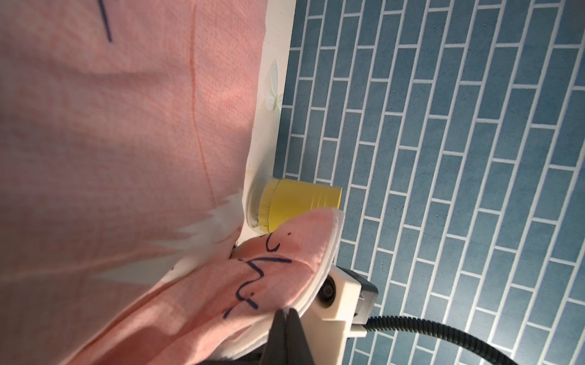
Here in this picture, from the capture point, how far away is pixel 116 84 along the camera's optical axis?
64mm

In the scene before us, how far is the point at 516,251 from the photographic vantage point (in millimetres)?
391

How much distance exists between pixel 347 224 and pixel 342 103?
0.855 feet

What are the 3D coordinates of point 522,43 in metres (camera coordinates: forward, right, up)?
(0.364, 0.417, 0.243)

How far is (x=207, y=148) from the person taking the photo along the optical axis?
0.107 m

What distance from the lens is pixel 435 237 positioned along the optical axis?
429 millimetres

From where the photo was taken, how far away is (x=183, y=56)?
0.280ft

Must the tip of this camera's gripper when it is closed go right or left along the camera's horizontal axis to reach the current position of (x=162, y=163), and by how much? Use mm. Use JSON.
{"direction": "left", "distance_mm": 52}

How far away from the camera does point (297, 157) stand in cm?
50.2

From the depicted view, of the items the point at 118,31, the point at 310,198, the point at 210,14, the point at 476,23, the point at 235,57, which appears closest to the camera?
the point at 118,31

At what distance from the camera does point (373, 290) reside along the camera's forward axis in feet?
0.469

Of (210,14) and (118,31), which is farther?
(210,14)

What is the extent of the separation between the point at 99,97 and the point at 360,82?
0.483 m

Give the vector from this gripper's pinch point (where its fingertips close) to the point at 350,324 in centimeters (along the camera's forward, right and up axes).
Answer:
(3.3, 3.9, -2.9)

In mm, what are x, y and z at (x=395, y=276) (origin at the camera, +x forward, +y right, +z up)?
(459, 241, -186)

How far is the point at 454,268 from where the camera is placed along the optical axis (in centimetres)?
42.4

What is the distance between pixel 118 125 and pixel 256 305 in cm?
8.4

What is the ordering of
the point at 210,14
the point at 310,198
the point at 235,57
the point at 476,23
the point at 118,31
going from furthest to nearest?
the point at 476,23 → the point at 310,198 → the point at 235,57 → the point at 210,14 → the point at 118,31

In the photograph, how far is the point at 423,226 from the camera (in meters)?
0.433

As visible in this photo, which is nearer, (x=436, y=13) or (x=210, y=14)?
(x=210, y=14)

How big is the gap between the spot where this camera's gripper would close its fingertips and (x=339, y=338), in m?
0.058

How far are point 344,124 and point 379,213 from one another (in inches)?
8.12

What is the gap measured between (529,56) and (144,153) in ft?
1.960

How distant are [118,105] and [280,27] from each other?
38.1cm

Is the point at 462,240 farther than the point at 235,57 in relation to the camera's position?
Yes

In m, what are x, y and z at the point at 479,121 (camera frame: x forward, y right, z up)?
(0.390, 0.365, 0.121)

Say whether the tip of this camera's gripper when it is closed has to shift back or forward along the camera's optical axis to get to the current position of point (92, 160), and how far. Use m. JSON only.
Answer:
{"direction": "back", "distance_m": 0.034}
